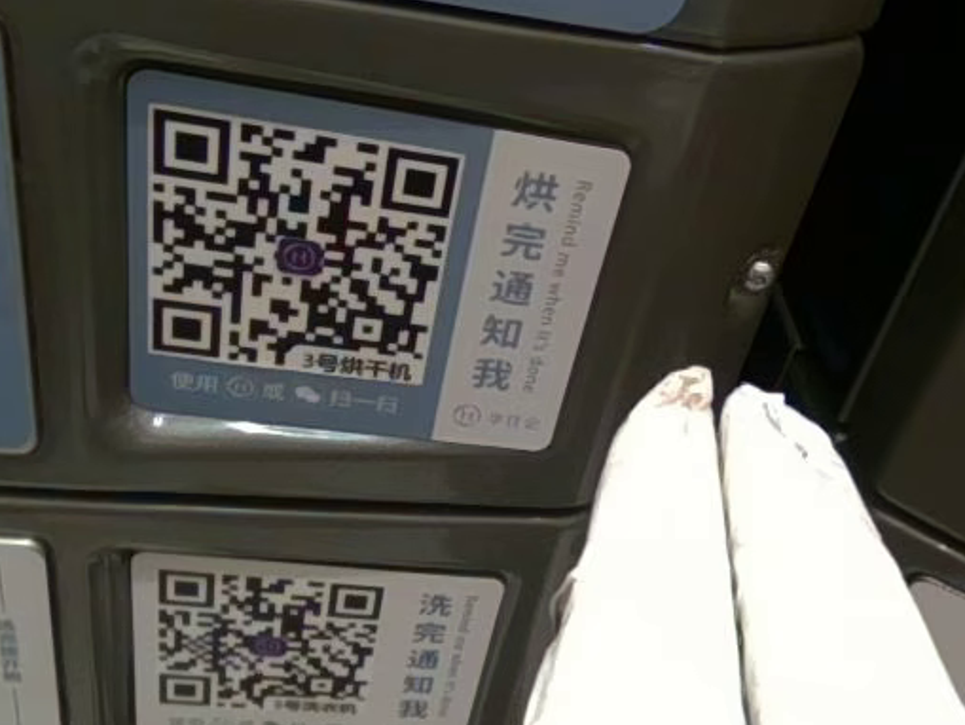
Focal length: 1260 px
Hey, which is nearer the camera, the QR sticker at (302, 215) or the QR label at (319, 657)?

QR sticker

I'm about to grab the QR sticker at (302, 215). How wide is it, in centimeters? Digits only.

6.1

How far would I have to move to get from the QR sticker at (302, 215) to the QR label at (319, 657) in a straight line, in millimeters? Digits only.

148

